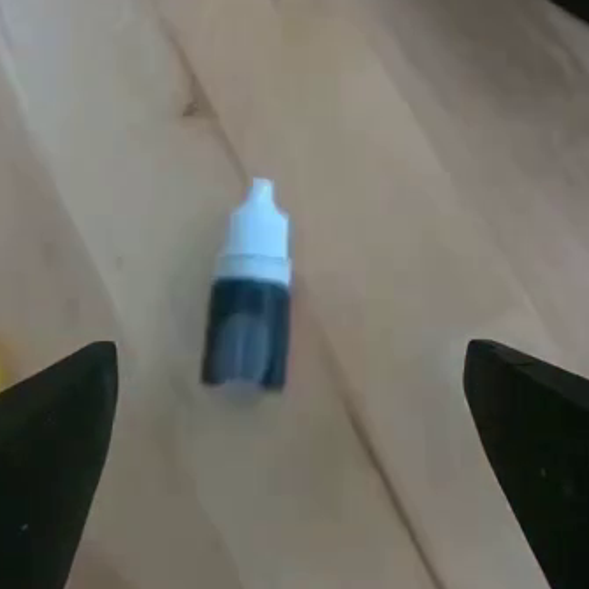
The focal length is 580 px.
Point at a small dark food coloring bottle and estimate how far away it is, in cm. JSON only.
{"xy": [247, 320], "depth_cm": 12.2}
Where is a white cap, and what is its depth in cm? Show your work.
Location: (255, 252)
Endpoints: (229, 226), (286, 233)
Size in pixels = √((286 − 229)² + (233 − 226)²) = 57 px
Real size ≈ 1.3 cm
Distance = focal length × real size / size in pixels = 580 × 1.3 / 57 = 13.2 cm
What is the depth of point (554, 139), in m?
0.141
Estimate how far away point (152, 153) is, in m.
0.149
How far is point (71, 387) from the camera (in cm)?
8.4
